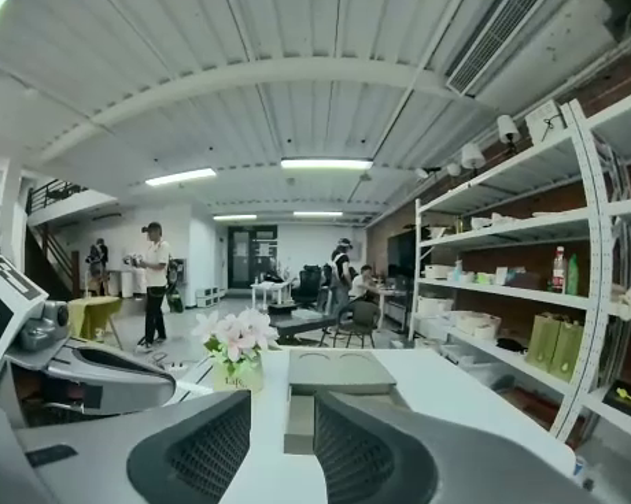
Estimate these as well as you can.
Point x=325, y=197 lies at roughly 17.5 feet from the camera.
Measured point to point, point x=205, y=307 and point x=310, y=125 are 14.8 feet apart.
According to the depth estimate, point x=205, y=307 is 15.1 feet from the camera.
